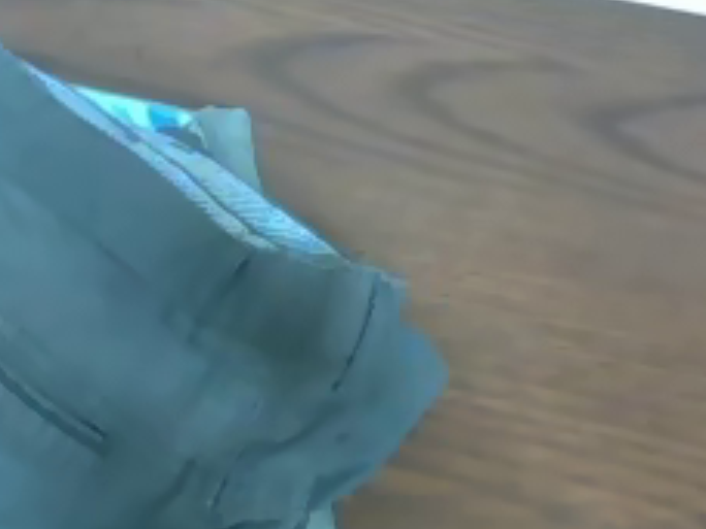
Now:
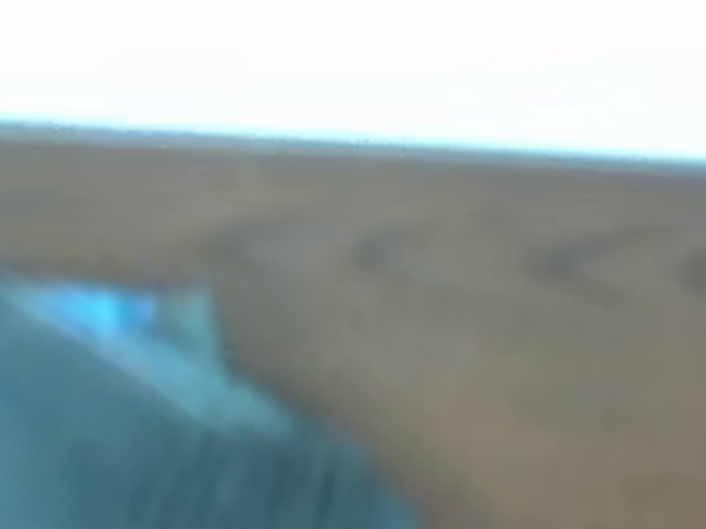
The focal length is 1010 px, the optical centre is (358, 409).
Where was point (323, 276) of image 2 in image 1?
[367, 103]
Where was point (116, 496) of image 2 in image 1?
[147, 305]
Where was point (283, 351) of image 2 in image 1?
[319, 176]
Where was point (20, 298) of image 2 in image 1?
[54, 85]
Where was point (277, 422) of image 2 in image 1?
[316, 246]
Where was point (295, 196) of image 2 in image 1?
[345, 13]
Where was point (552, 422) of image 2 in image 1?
[588, 280]
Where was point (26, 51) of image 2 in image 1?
out of view
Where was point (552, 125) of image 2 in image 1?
out of view
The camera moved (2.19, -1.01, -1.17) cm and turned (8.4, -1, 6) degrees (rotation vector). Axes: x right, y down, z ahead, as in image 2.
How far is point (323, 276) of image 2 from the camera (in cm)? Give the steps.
In image 1: (367, 103)
Lens distortion: small
Corrected for the turn = (367, 103) rotated by (-8.4, 1, -6) degrees = (361, 258)
Parallax in x = 361 - 323 = 38 px
Pixels from centre = 361 - 358 = 3 px
Depth = (focal length * move right - pixels from centre * move ahead) / parallax = (1010 * 2.19 - 3 * (-1.17)) / 38 = (2211.9 - (-3.51)) / 38 = 2215.41 / 38 = 58.3 cm
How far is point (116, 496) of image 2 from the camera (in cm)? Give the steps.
In image 1: (147, 305)
Lens distortion: small
Corrected for the turn = (147, 305) rotated by (-8.4, 1, -6) degrees = (164, 475)
Parallax in x = 164 - 116 = 48 px
Pixels from centre = 164 - 358 = -194 px
Depth = (focal length * move right - pixels from centre * move ahead) / parallax = (1010 * 2.19 - (-194) * (-1.17)) / 48 = (2211.9 - 226.98) / 48 = 1984.92 / 48 = 41.4 cm
